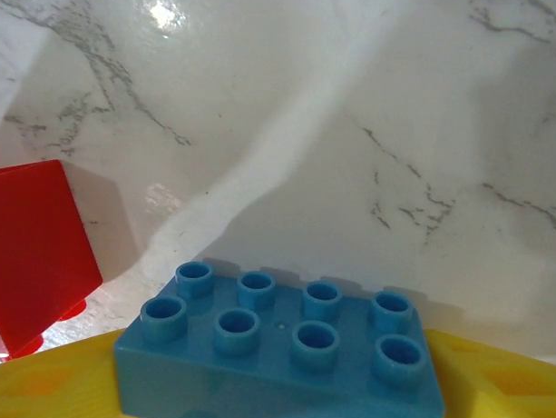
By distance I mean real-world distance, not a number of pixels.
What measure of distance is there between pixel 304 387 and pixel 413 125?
57 mm

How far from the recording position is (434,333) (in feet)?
0.283

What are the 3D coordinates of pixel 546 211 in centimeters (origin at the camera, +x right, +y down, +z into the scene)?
(5.7, 0.0, 7.5)

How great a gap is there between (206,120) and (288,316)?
50mm

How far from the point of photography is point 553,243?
0.254 ft

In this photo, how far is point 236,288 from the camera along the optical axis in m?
0.092

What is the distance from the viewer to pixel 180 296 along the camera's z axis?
0.088 metres

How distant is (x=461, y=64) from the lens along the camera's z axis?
0.228 ft

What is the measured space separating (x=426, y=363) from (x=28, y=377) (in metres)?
0.077

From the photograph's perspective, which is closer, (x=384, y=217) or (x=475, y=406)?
(x=475, y=406)

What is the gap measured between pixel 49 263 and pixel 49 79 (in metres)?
0.046

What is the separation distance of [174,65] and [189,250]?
4.7cm

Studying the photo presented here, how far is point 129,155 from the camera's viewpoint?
0.298 feet

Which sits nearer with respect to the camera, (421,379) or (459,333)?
(421,379)

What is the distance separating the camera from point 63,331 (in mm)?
118

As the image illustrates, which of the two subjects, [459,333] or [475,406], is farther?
[459,333]

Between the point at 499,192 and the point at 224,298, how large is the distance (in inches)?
2.63

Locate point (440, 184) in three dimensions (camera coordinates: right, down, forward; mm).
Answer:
(36, -5, 78)

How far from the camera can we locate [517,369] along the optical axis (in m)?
0.070

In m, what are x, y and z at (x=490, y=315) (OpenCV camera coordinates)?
(0.051, 0.026, 0.086)

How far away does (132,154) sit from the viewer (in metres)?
0.091
